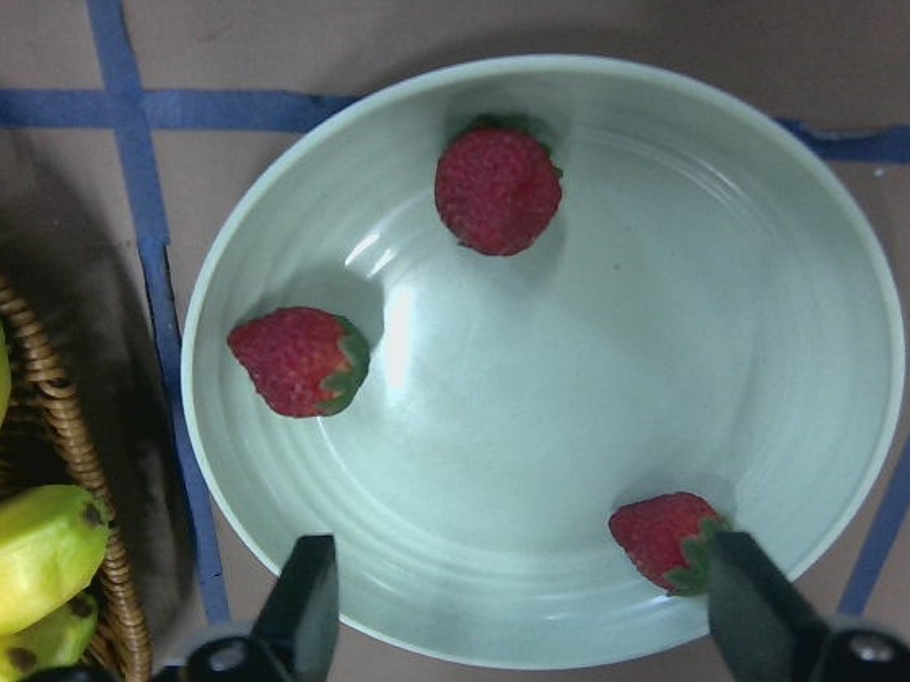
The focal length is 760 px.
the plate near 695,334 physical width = 18.8 centimetres.
